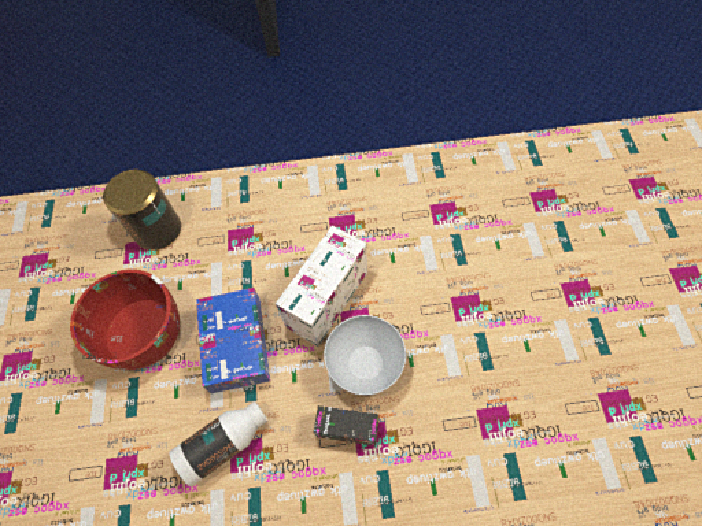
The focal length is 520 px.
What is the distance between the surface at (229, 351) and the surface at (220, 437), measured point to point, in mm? About 108 mm.
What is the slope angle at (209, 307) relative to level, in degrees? About 0 deg.
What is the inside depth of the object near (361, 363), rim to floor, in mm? About 41 mm.
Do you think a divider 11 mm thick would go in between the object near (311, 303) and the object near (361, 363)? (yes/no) Yes.
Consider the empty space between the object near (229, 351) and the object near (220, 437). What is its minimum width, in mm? About 28 mm.
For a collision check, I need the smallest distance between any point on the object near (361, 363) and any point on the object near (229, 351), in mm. About 77 mm.
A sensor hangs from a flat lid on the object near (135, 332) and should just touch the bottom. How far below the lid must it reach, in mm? About 67 mm.
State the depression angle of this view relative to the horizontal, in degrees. About 63 deg.
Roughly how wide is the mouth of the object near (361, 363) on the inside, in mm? About 101 mm.
